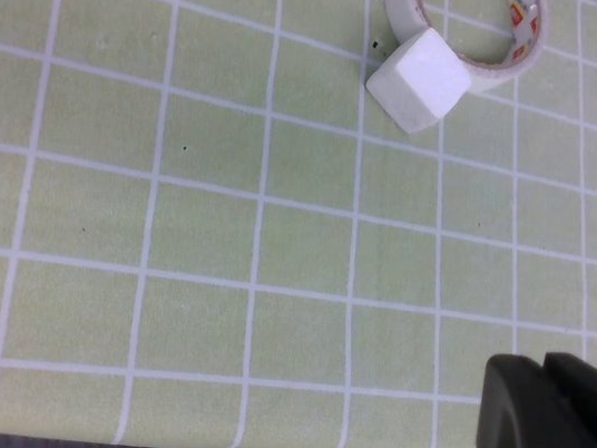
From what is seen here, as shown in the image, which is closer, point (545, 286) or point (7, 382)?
point (7, 382)

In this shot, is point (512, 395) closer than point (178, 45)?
Yes

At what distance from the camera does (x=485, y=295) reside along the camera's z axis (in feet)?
1.139

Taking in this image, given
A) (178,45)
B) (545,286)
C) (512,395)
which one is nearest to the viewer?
(512,395)

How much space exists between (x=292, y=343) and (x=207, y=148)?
0.095m

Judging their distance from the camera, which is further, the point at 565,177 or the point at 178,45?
the point at 565,177

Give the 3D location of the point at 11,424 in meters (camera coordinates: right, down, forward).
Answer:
(-0.106, 0.074, 0.247)

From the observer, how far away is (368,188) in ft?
1.090

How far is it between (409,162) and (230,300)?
4.78 inches

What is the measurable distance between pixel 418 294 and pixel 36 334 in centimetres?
17.6

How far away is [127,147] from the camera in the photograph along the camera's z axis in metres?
0.286

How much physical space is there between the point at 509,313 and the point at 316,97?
148 millimetres

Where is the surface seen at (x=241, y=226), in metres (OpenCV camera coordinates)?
(-0.026, 0.001, 0.299)

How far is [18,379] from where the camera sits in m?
0.249

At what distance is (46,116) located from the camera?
0.899 feet

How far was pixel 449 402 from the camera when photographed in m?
0.325

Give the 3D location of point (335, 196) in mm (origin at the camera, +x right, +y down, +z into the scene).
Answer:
(18, -13, 324)

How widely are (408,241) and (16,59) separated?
7.70 inches

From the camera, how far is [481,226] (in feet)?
1.169

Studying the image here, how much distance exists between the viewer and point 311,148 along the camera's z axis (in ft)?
1.062

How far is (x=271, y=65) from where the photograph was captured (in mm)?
324

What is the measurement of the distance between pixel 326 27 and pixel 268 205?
0.101 m

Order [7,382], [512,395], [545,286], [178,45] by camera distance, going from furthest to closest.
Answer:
[545,286], [178,45], [7,382], [512,395]
